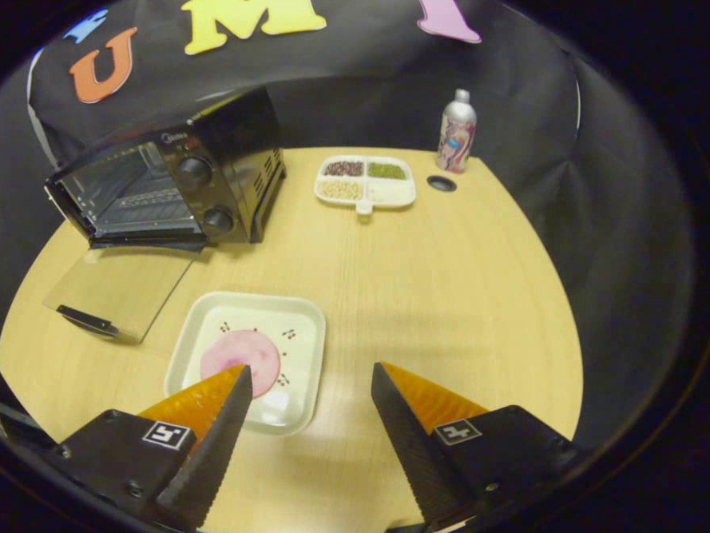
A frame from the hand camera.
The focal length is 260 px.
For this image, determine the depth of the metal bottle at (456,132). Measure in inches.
15 inches, roughly.
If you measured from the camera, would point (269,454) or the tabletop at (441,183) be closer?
Point (269,454) sits closer.
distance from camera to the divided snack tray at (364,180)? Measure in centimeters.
Approximately 40 centimeters.
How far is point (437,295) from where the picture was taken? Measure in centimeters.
Roughly 28 centimeters.
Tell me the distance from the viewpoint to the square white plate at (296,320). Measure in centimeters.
The depth is 25 centimeters.
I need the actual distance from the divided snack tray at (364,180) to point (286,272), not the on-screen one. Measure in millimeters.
My estimate is 222 millimeters.
